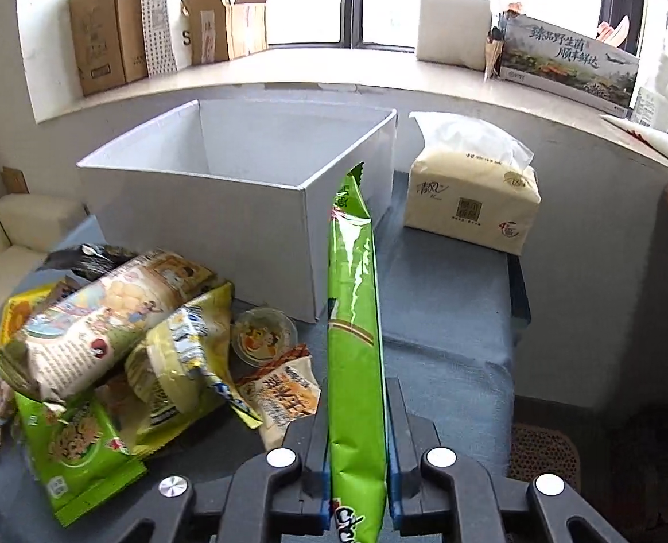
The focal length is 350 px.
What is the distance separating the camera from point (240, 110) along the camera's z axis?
0.42 metres

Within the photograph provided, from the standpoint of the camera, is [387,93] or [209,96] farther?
[209,96]

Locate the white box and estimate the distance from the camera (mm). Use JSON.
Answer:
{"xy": [203, 224], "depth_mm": 264}

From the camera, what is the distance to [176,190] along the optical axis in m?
0.25

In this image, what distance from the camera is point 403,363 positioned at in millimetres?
251

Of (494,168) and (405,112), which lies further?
(405,112)

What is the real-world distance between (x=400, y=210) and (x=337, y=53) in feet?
1.86

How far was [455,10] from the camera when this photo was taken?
1.880ft

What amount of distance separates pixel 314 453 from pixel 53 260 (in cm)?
32.4

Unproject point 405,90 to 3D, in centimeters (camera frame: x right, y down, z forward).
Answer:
(8.9, -23.9, 41.4)

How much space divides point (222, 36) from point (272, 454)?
37.24 inches

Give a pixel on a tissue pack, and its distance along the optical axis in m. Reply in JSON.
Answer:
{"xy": [473, 201], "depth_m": 0.329}

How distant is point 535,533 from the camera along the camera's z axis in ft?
0.15

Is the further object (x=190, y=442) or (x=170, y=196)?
(x=170, y=196)

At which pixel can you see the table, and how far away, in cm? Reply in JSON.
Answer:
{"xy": [450, 361], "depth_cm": 24.9}

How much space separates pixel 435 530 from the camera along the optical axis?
0.06m

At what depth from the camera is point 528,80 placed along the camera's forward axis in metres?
0.56

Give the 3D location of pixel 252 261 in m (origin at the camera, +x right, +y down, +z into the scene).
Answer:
(-0.063, -0.008, 0.266)

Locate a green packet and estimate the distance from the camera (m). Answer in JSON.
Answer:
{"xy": [355, 350], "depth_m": 0.088}

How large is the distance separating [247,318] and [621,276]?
1.861 feet

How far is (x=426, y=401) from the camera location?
226 mm
